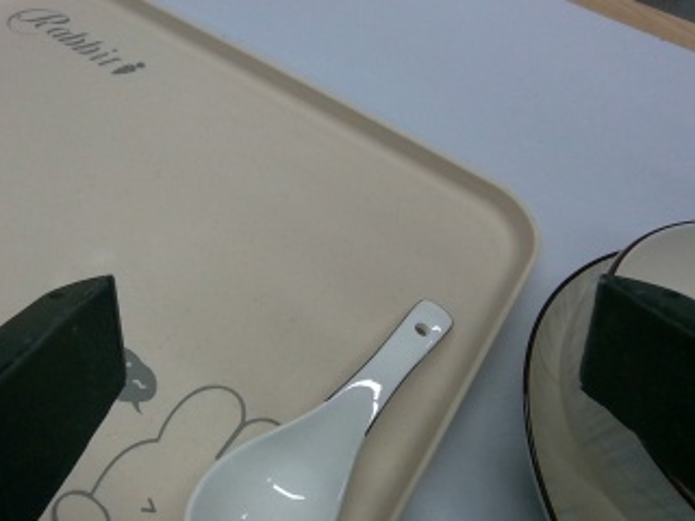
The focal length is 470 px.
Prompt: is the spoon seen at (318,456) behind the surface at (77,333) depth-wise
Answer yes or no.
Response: yes

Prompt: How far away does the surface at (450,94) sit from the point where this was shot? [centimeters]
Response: 30.1 centimeters

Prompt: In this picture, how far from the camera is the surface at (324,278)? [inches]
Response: 8.4 inches

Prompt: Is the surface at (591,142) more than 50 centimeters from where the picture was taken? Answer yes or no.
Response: no

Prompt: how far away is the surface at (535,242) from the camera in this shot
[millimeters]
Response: 230 millimeters

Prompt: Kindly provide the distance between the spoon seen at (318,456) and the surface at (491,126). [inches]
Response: 8.5 inches

